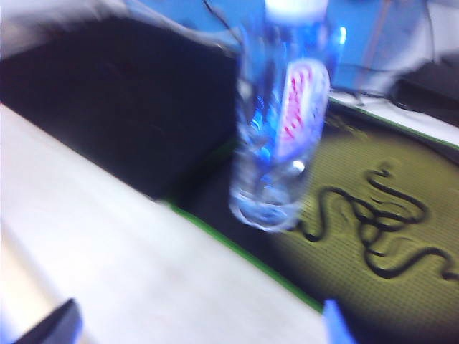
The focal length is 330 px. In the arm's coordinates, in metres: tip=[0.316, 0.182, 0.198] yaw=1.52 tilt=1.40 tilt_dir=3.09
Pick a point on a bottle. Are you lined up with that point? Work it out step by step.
Bottle: pixel (283, 115)
Spot straight below the gripper: below the image
Error right in the image ≈ 0.036 m
Error up in the image ≈ 0.121 m
Image right, in the arm's axes = (cos(yaw), sin(yaw)) = (cos(1.52), sin(1.52)) = (0.051, 0.999)
Image up, in the arm's axes = (-sin(yaw), cos(yaw)) = (-0.999, 0.051)
Move = error right · image right + error up · image up = 0.036 · (0.051, 0.999) + 0.121 · (-0.999, 0.051) = (-0.119, 0.042) m
Goal = tip + move = (0.316, 0.182) + (-0.119, 0.042) = (0.197, 0.224) m
Distance to move = √((-0.119)² + 0.042²) = 0.126 m
Lined up (within 0.02 m)? 0.126 ≥ 0.02, so no
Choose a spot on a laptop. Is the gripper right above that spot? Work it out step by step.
Laptop: pixel (122, 100)
Spot straight below the gripper: below the image
Error right in the image ≈ -0.119 m
Error up in the image ≈ 0.276 m
Image right, in the arm's axes = (cos(yaw), sin(yaw)) = (cos(1.52), sin(1.52)) = (0.051, 0.999)
Image up, in the arm's axes = (-sin(yaw), cos(yaw)) = (-0.999, 0.051)
Move = error right · image right + error up · image up = -0.119 · (0.051, 0.999) + 0.276 · (-0.999, 0.051) = (-0.282, -0.105) m
Goal = tip + move = (0.316, 0.182) + (-0.282, -0.105) = (0.034, 0.077) m
Distance to move = √((-0.282)² + (-0.105)²) = 0.301 m
Lined up (within 0.02 m)? 0.301 ≥ 0.02, so no
